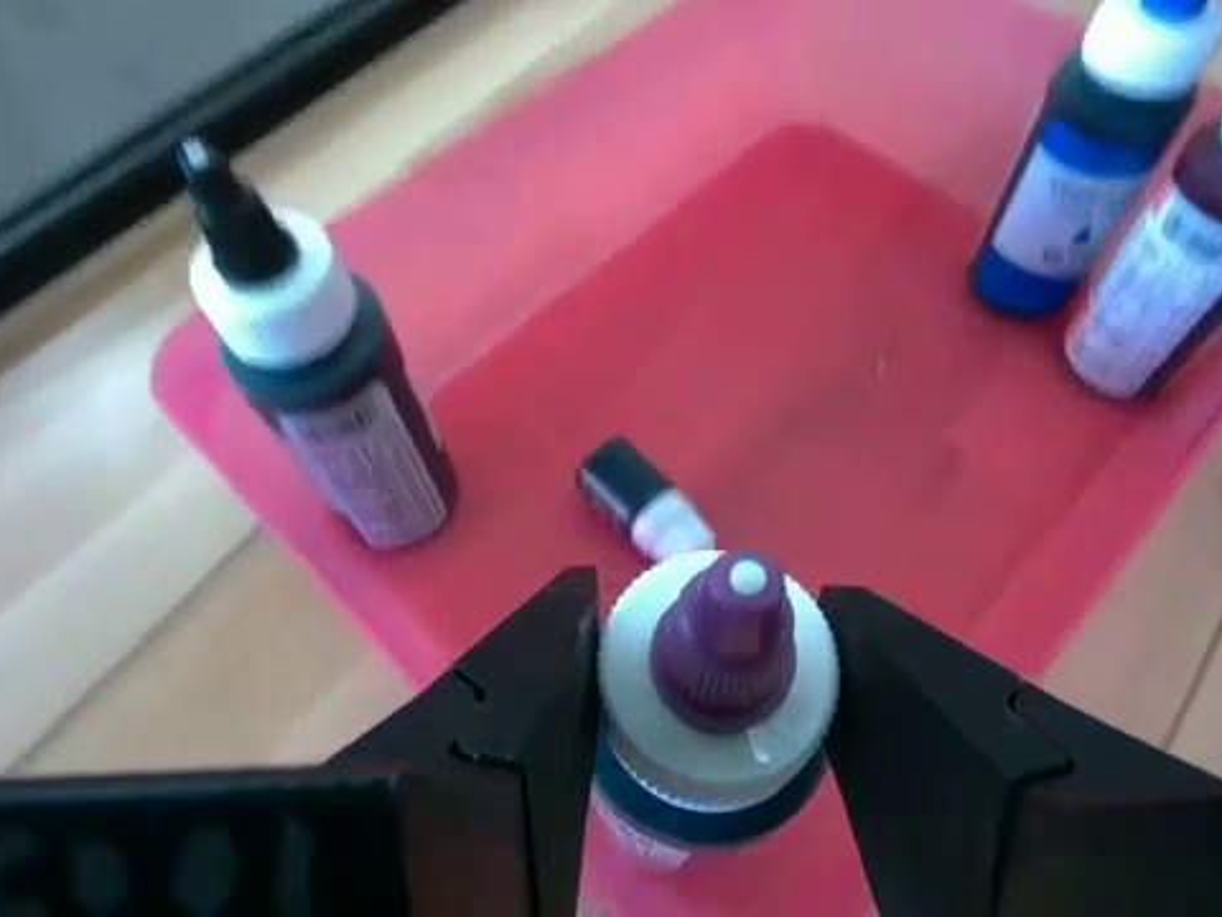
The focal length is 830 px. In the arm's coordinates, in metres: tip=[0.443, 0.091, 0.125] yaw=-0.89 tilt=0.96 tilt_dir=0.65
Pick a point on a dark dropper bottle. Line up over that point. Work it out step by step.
Dark dropper bottle: at (711, 668)
Spot straight below the gripper: (671, 809)
Gap right in the image ≈ -0.004 m
Gap up in the image ≈ -0.016 m (as if seen from straight overhead; perspective puts the point's pixel above the landing spot)
Image right, in the arm's axes = (cos(yaw), sin(yaw)) = (cos(-0.89), sin(-0.89)) = (0.629, -0.777)
Image up, in the arm's axes = (-sin(yaw), cos(yaw)) = (0.777, 0.629)
Move = gap right * image right + gap up * image up = -0.004 * (0.629, -0.777) + (-0.016) * (0.777, 0.629) = (-0.015, -0.007) m
Target = tip + move = (0.443, 0.091) + (-0.015, -0.007) = (0.428, 0.084) m
Length of the move = sqrt((-0.015)^2 + (-0.007)^2) = 0.017 m
Lined up to begin with (within 0.02 m)? 0.017 < 0.02, so yes
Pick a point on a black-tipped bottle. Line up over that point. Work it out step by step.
Black-tipped bottle: at (327, 383)
Spot straight below the gripper: (671, 809)
Gap right in the image ≈ -0.074 m
Gap up in the image ≈ 0.064 m
Image right, in the arm's axes = (cos(yaw), sin(yaw)) = (cos(-0.89), sin(-0.89)) = (0.629, -0.777)
Image up, in the arm's axes = (-sin(yaw), cos(yaw)) = (0.777, 0.629)
Move = gap right * image right + gap up * image up = -0.074 * (0.629, -0.777) + 0.064 * (0.777, 0.629) = (0.003, 0.098) m
Target = tip + move = (0.443, 0.091) + (0.003, 0.098) = (0.446, 0.189) m
Length of the move = sqrt(0.003^2 + 0.098^2) = 0.098 m
Lined up to begin with (within 0.02 m)? 0.098 >= 0.02, so no
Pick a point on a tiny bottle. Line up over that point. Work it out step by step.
Tiny bottle: at (650, 500)
Spot straight below the gripper: (671, 809)
Gap right in the image ≈ -0.006 m
Gap up in the image ≈ 0.074 m
Image right, in the arm's axes = (cos(yaw), sin(yaw)) = (cos(-0.89), sin(-0.89)) = (0.629, -0.777)
Image up, in the arm's axes = (-sin(yaw), cos(yaw)) = (0.777, 0.629)
Move = gap right * image right + gap up * image up = -0.006 * (0.629, -0.777) + 0.074 * (0.777, 0.629) = (0.054, 0.051) m
Target = tip + move = (0.443, 0.091) + (0.054, 0.051) = (0.497, 0.142) m
Length of the move = sqrt(0.054^2 + 0.051^2) = 0.074 m
Lined up to begin with (within 0.02 m)? 0.074 >= 0.02, so no
